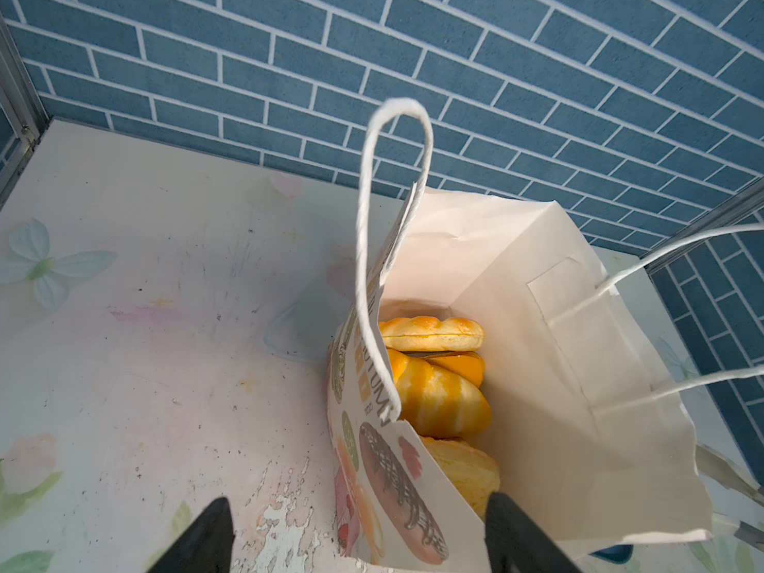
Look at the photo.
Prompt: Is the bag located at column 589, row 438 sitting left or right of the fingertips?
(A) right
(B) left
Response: A

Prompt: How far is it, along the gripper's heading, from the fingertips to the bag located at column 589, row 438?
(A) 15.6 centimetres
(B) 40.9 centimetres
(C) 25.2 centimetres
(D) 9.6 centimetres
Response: D

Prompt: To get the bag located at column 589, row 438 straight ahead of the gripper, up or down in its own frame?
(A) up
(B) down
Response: B

